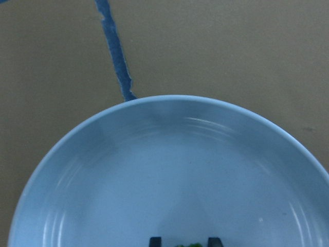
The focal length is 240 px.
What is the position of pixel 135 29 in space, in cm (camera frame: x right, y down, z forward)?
(-2.0, -6.5, 16.7)

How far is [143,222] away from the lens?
0.15 metres

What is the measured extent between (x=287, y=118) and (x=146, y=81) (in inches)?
3.76

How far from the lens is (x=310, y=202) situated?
0.14m

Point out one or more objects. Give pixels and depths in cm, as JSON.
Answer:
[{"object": "plate", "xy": [154, 170], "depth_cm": 15.4}]

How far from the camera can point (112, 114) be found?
14.4 cm

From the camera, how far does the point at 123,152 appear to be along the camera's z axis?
6.14 inches

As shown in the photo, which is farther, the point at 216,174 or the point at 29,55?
the point at 29,55

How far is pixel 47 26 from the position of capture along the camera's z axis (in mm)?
174

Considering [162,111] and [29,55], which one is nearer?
[162,111]

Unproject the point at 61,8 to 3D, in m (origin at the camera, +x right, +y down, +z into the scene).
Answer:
(-0.076, -0.084, 0.174)

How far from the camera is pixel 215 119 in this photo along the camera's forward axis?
14.5 cm

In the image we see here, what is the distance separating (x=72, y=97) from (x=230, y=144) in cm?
11.3

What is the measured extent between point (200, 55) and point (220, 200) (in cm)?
9.6

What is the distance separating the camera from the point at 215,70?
15.9 centimetres

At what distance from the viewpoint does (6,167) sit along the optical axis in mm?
172

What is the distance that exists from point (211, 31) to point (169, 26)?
0.03 metres
